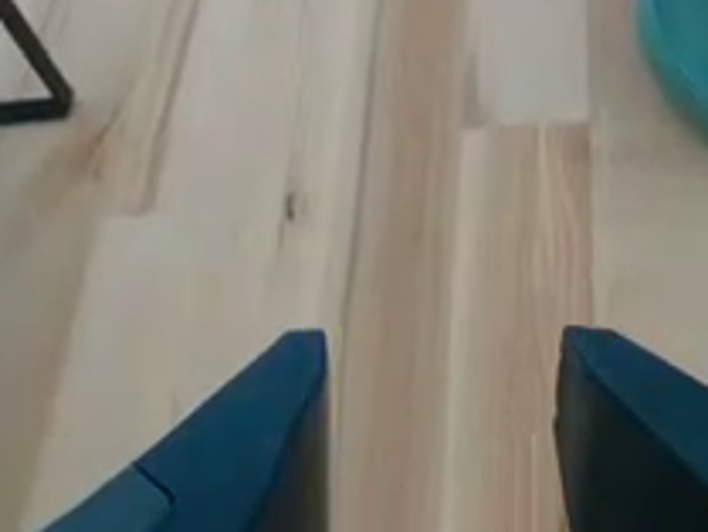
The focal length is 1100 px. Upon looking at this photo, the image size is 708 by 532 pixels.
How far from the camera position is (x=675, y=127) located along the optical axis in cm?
36.4

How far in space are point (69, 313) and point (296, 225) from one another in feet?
0.280

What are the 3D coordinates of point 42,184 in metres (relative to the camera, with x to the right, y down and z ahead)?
(-0.120, -0.032, 0.422)

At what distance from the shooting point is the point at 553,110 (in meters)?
0.380

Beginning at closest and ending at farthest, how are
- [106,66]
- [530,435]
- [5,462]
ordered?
[530,435] < [5,462] < [106,66]

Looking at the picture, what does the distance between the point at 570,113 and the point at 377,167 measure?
0.228ft

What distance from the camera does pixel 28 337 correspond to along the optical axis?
0.385m

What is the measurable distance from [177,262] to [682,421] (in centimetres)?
31.6

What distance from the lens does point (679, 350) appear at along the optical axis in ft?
1.058

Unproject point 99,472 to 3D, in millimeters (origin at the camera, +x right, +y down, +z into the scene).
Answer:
(-80, 64, 349)

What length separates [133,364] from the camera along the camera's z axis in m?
0.368

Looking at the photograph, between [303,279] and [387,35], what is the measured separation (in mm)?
109

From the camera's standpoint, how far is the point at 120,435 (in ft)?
1.165

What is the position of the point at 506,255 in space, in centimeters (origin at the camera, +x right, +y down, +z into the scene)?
(4.9, -0.4, 35.5)

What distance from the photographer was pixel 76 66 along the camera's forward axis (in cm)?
45.4

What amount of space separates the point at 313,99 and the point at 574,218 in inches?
4.45

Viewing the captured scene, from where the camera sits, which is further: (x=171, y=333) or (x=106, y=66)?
(x=106, y=66)

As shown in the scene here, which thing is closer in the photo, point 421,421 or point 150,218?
point 421,421

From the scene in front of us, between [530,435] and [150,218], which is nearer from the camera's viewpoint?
[530,435]

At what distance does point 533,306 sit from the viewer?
0.342m

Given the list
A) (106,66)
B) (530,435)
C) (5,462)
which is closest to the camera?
(530,435)

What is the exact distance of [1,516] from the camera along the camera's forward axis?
350 millimetres

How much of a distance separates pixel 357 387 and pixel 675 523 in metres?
0.266
